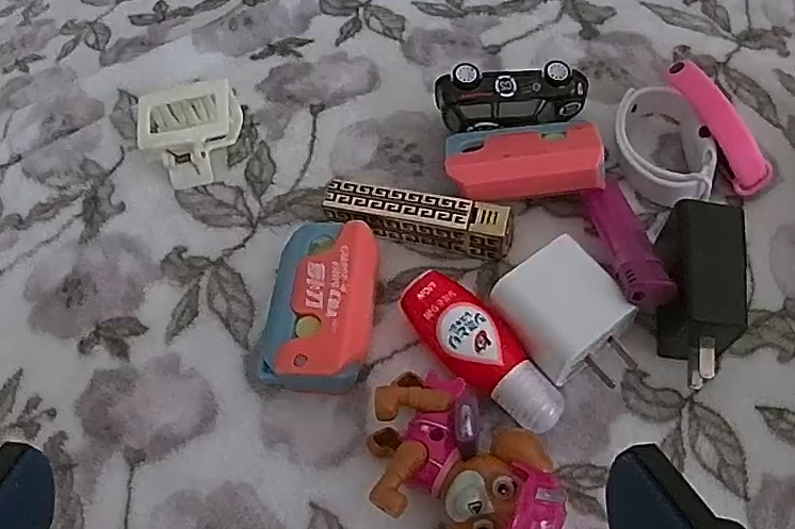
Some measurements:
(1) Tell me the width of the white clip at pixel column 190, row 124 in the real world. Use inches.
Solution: 2.1 in
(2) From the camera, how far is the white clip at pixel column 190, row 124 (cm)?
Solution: 33.4 cm
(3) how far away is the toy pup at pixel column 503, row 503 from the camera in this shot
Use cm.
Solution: 19.3 cm
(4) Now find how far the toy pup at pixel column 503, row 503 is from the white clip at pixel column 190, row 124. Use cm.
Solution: 24.2 cm
